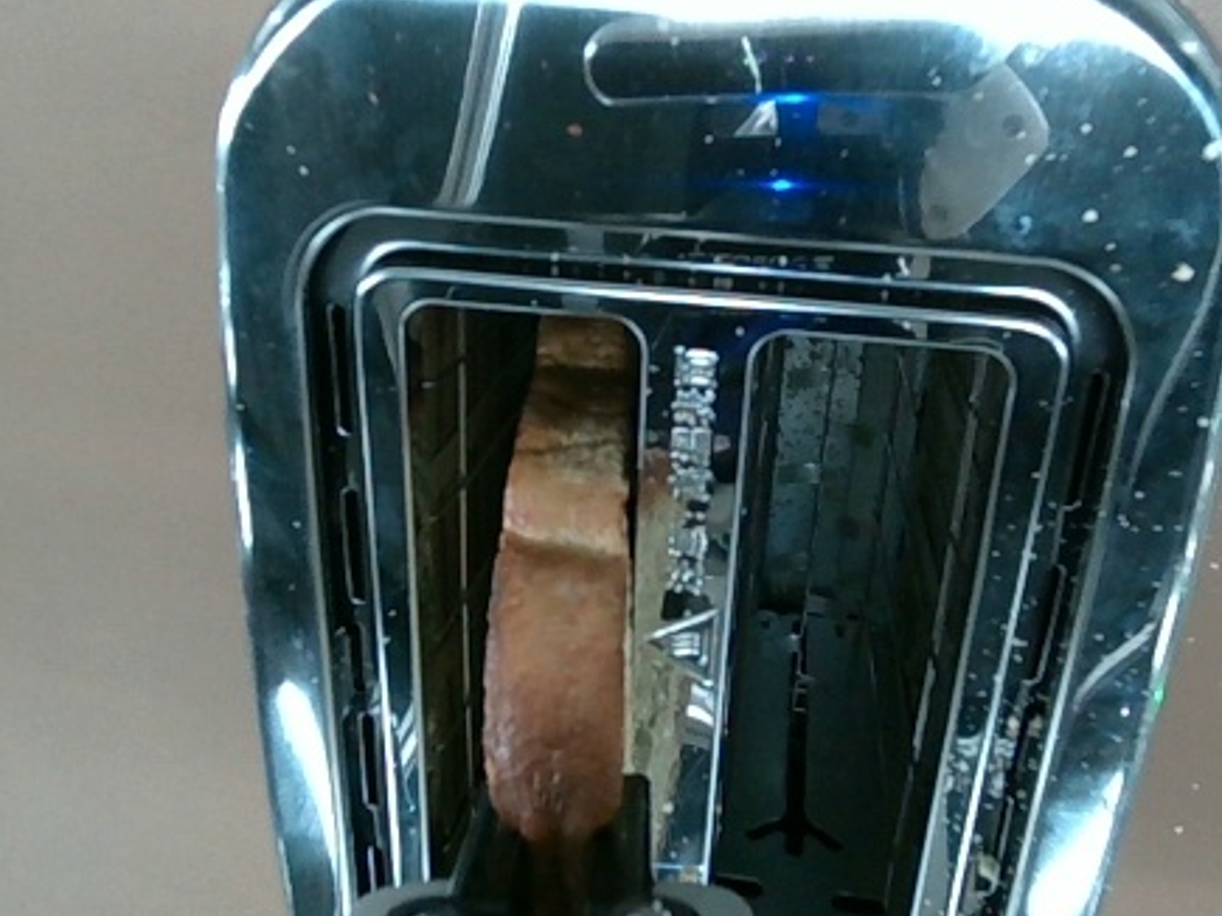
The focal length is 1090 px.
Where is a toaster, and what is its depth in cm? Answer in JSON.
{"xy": [889, 167], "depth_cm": 13.9}
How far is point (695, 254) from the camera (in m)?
0.147
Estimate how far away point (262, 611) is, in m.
0.183
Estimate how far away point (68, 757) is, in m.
0.457
